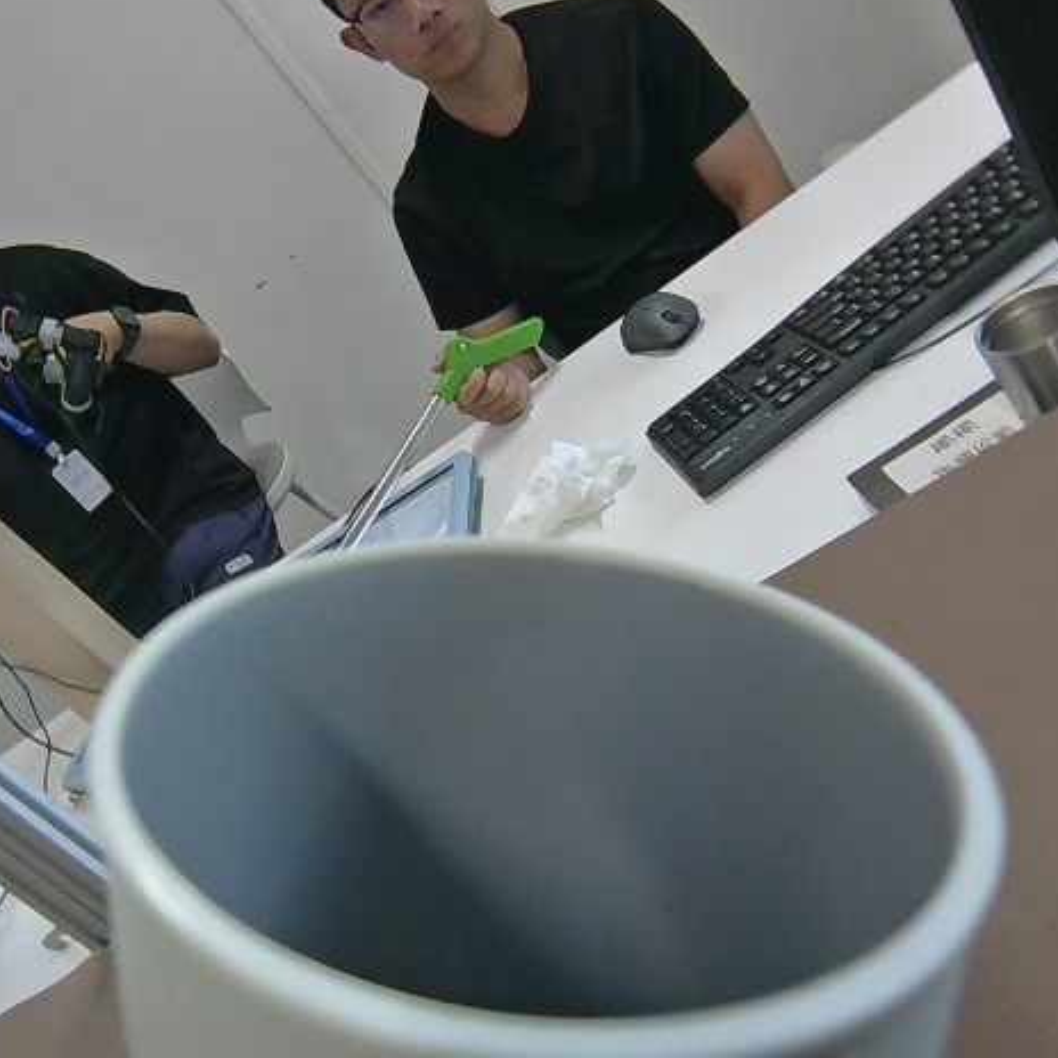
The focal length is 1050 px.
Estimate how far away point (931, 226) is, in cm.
87.8
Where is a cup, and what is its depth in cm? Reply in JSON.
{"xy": [475, 796], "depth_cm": 14.6}
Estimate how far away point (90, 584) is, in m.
1.627
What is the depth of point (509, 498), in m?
1.080
